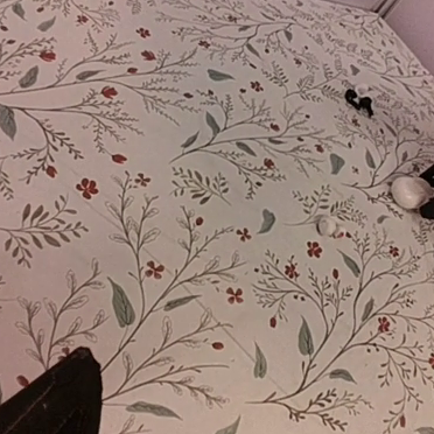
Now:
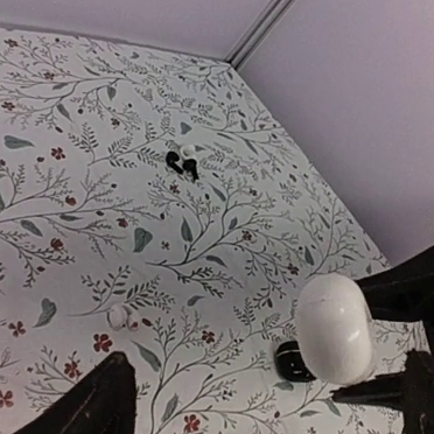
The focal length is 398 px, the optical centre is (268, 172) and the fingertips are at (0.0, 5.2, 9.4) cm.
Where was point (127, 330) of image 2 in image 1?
[333, 240]
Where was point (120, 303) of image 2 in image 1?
[327, 216]
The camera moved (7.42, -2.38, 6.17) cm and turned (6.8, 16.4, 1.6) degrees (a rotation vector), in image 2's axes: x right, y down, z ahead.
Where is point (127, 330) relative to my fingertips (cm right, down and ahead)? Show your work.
In image 1: (333, 240)
Lens distortion: too large to triangulate
Depth ≈ 29.6 cm
Right of the camera ≈ -11.5 cm
Down from the camera ≈ 13.0 cm
Offset = (right, down, depth) - fingertips = (-11.5, 13.0, 29.6) - (0.0, 5.2, 9.4) = (-11.5, 7.8, 20.2) cm
Would closing now pinch that exact spot? no
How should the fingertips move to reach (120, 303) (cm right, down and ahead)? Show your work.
In image 1: (327, 216)
Lens distortion: too large to triangulate
Depth ≈ 30.6 cm
Right of the camera ≈ -12.4 cm
Down from the camera ≈ 11.0 cm
Offset = (right, down, depth) - fingertips = (-12.4, 11.0, 30.6) - (0.0, 5.2, 9.4) = (-12.4, 5.8, 21.2) cm
Would closing now pinch that exact spot? no
